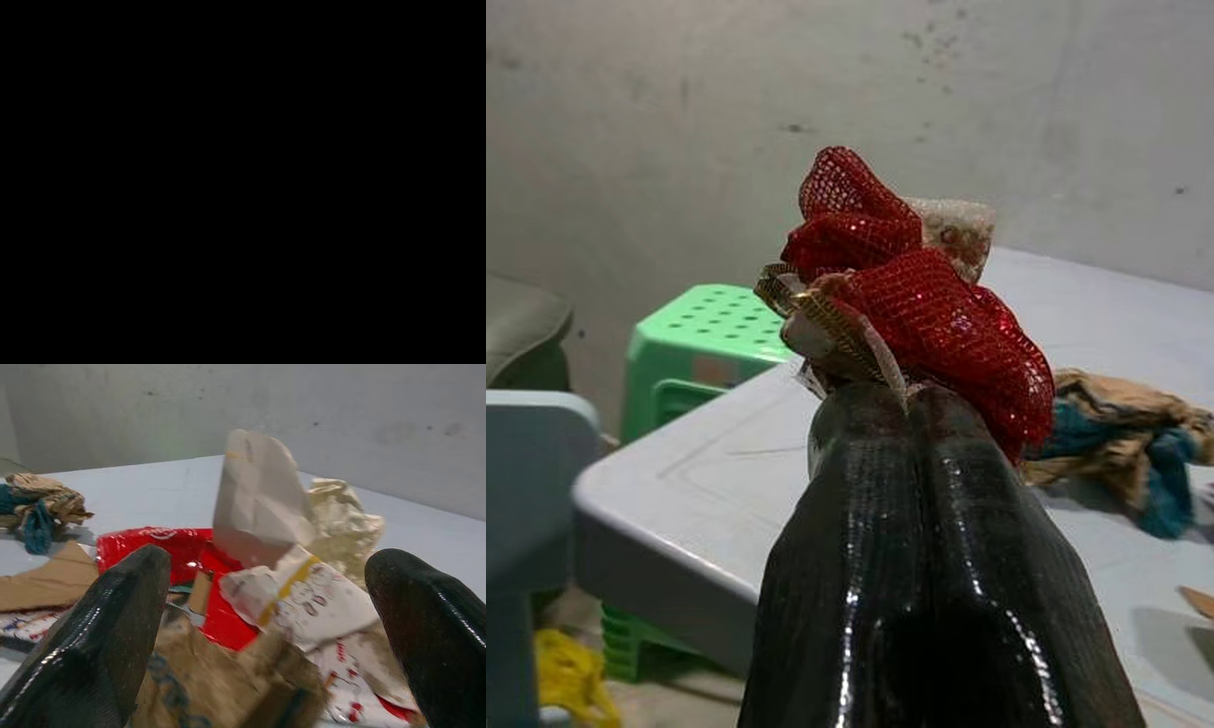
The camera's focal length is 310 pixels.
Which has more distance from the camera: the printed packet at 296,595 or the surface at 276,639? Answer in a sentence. Of the surface at 276,639 and the printed packet at 296,595, the one with the larger depth is the printed packet at 296,595.
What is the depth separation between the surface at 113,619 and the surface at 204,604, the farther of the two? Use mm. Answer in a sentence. Measured from the camera, the surface at 204,604 sits behind the surface at 113,619 by 147 mm.
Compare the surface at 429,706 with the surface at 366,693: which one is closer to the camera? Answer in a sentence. Comparing the surface at 429,706 and the surface at 366,693, the smaller distance from the camera belongs to the surface at 429,706.
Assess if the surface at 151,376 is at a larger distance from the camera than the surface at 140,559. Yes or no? yes
